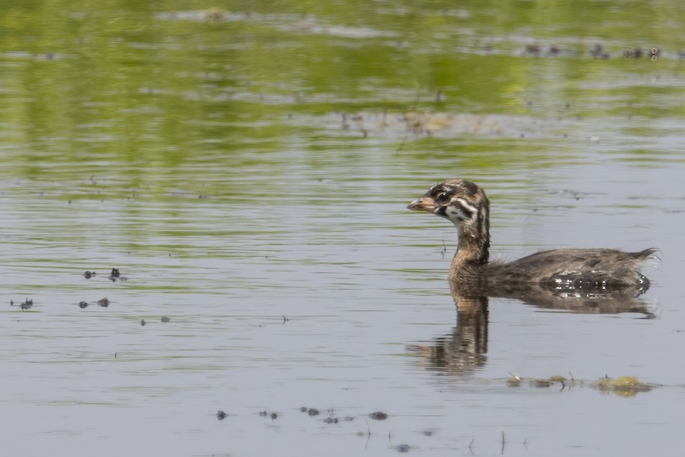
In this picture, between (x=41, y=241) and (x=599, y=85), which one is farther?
(x=599, y=85)

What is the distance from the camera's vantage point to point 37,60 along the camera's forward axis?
34.0m

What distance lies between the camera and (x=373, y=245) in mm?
19983

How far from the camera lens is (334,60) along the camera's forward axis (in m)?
34.0

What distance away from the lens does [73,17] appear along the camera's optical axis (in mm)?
39611

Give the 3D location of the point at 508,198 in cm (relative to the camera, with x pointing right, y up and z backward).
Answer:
(176, 32, -2317)

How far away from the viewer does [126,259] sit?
19173 millimetres

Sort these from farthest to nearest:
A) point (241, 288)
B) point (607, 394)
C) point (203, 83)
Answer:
point (203, 83) > point (241, 288) > point (607, 394)

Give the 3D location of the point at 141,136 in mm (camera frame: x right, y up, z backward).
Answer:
(-2507, 1140, -27096)

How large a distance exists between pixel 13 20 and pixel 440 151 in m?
14.6

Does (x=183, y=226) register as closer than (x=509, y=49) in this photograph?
Yes

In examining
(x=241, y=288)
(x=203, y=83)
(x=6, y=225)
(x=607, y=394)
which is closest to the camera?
(x=607, y=394)

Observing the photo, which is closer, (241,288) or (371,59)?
(241,288)

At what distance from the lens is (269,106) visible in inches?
1179

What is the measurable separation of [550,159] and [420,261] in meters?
6.12

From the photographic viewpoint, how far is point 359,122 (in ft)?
93.5

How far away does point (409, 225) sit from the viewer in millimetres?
21715

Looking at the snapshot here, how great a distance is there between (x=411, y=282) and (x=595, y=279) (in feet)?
5.19

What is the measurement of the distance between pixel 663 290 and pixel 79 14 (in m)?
23.6

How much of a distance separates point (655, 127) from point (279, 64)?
748 centimetres

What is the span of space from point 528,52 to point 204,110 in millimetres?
7283

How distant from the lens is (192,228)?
20.8 meters

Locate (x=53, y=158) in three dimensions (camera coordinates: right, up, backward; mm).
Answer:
(-3388, 824, -25475)
